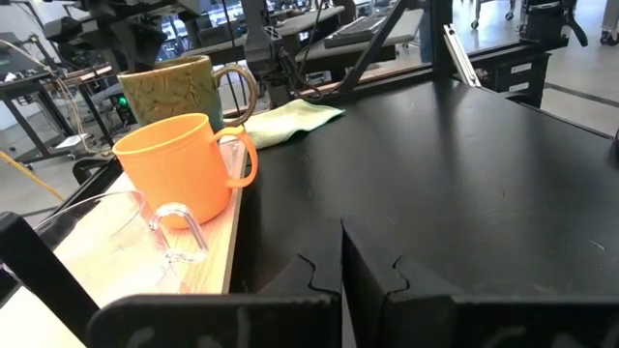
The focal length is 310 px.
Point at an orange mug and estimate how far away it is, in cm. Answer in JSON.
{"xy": [168, 155], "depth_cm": 25.0}
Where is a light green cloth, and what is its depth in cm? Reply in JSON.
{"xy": [272, 126], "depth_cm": 55.8}
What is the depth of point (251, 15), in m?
0.609
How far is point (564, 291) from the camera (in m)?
0.208
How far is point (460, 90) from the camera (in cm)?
55.0
